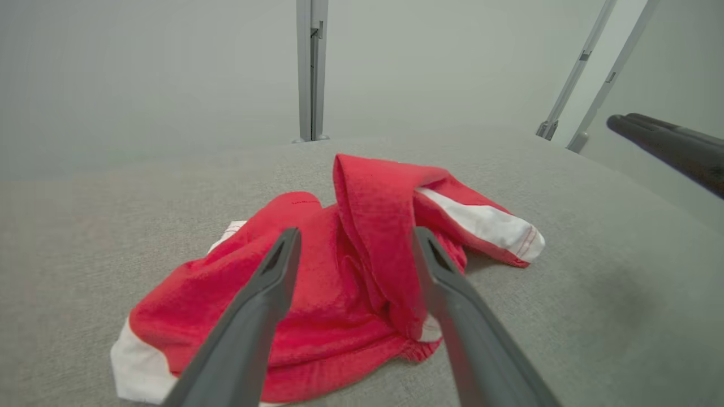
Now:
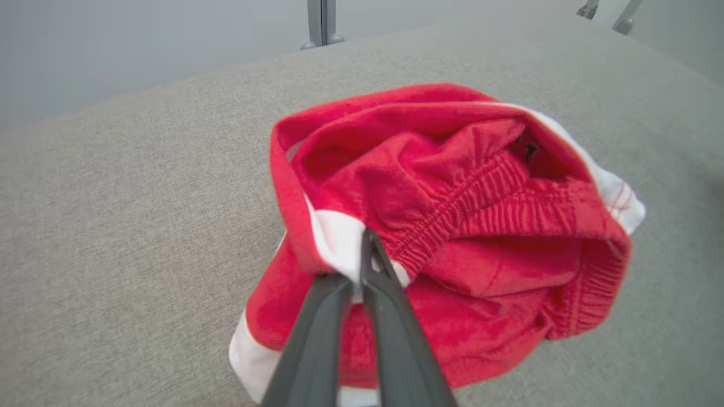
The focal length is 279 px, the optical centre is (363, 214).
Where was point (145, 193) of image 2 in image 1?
[106, 235]
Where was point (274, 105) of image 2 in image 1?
[231, 182]
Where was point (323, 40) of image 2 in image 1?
[311, 138]
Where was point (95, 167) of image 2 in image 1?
[78, 214]
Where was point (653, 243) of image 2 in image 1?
[520, 312]
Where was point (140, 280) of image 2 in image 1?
[74, 297]
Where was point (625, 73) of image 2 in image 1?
[539, 174]
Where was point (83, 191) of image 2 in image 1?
[62, 230]
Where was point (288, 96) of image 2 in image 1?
[245, 176]
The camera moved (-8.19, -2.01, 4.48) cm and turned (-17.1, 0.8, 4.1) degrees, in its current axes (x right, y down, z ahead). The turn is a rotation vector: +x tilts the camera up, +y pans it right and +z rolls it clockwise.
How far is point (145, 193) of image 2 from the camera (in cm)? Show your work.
Match in image 1: (106, 235)
Lens distortion: too large to triangulate
Estimated depth ≈ 18.5 cm
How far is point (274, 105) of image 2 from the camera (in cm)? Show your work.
Match in image 1: (231, 182)
Lens distortion: small
With the camera's turn undone = (231, 182) rotated by (17.1, -0.8, -4.1) degrees = (210, 102)
Parallax in x = 210 − 274 = -64 px
Pixels from centre = 210 − 363 = -153 px
Depth = (focal length × move right − pixels from centre × move ahead) ÷ parallax = (279 × (-8.19) − (-153) × 4.48) ÷ (-64) = (-2285.01 − (-685.44)) ÷ (-64) = -1599.57 ÷ (-64) = 25.0 cm
